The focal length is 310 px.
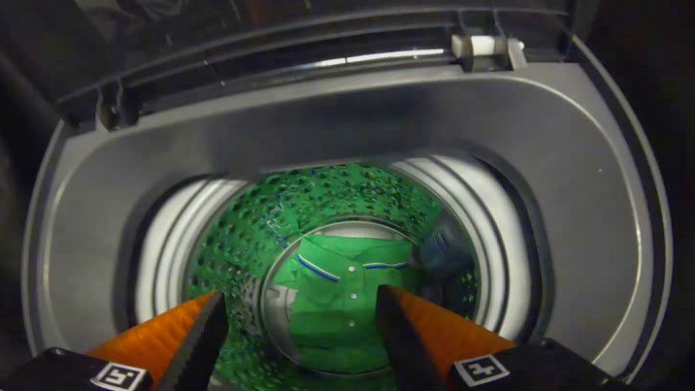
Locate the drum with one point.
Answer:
(242, 240)

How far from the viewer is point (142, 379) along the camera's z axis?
0.063m

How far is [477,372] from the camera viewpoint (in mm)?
77

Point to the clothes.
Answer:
(339, 297)

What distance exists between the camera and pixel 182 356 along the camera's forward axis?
0.089 meters

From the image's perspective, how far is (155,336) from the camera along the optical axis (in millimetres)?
97

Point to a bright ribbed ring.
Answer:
(504, 240)

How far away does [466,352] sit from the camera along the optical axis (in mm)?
97

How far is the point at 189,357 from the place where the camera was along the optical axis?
0.090 meters

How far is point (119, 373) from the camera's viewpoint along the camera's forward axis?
61 millimetres

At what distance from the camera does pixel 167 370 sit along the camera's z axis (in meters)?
0.078
